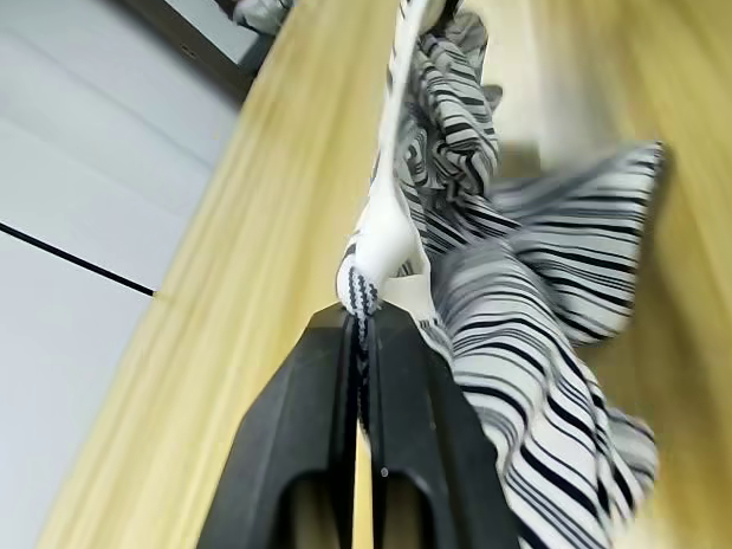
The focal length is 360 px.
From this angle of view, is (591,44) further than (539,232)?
Yes

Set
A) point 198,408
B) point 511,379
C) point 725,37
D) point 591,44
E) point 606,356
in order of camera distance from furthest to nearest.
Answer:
1. point 198,408
2. point 591,44
3. point 725,37
4. point 606,356
5. point 511,379

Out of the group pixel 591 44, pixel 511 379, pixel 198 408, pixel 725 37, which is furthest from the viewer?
pixel 198 408

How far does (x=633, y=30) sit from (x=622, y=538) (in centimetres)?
30.4

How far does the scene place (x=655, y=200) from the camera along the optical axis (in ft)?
0.606

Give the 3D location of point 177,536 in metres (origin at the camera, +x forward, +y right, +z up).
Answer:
(0.333, -0.179, -0.250)

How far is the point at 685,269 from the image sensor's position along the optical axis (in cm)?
16.3

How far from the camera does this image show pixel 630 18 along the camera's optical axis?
0.829 feet

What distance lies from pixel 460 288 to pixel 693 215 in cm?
11.4

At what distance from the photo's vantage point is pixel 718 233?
160 millimetres

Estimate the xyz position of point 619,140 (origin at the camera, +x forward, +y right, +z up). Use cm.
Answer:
(21.4, 15.1, 8.0)

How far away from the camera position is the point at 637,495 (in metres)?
0.129

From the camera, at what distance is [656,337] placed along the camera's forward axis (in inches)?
6.27

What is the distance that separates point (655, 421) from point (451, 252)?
128 millimetres

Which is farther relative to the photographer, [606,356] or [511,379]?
[606,356]

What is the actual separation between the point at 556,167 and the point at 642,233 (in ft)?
0.243

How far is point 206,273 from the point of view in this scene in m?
0.665

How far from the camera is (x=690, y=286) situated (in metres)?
0.159

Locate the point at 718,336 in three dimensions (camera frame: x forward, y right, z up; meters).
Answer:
(0.145, 0.148, -0.026)

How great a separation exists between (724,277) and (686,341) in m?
0.033

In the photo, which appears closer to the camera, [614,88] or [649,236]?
[649,236]

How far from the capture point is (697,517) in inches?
4.83

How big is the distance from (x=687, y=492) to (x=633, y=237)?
11.7 cm
